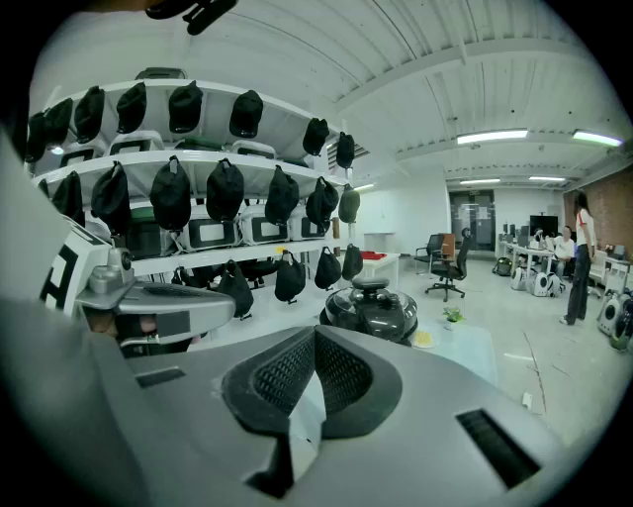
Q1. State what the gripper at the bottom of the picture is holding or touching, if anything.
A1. The gripper doesn't appear to be holding anything.

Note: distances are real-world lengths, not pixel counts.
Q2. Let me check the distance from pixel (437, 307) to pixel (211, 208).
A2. 2682 millimetres

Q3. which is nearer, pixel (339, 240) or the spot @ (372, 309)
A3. The spot @ (372, 309)

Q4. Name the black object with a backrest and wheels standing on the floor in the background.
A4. An office chair

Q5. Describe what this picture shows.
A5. A wide-angle view from a gripper shows a white workspace with black bags hanging from shelves, a round dark lidded object on a table, and people near desks in the background.

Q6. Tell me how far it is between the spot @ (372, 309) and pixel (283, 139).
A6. 1301 millimetres

